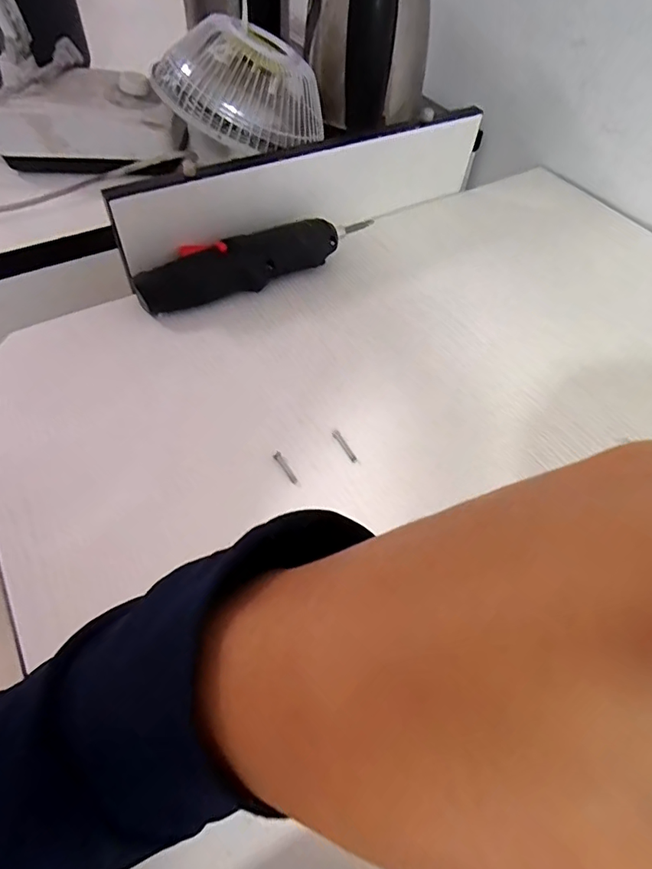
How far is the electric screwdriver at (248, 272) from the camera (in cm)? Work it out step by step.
Edge pixels: (133, 290), (340, 236)
Physical span parallel to the image plane ≈ 20.0 cm
Span in the image = √((340 - 133)² + (290 - 236)²) = 214 px
Focal length ≈ 500 px
Depth = focal length · physical span / span in the image = 500 · 20.0 / 214 = 46.7 cm
